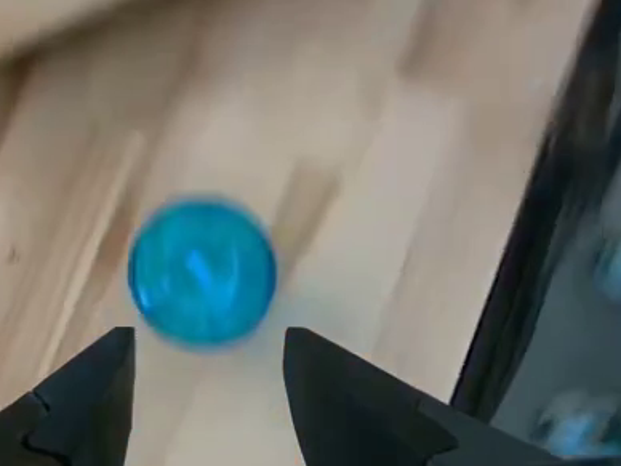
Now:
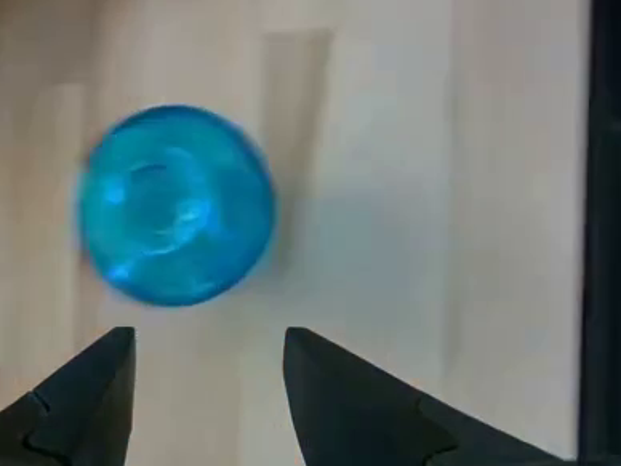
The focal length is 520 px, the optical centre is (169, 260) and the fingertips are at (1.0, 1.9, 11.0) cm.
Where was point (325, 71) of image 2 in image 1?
[331, 203]
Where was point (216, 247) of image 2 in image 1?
[226, 310]
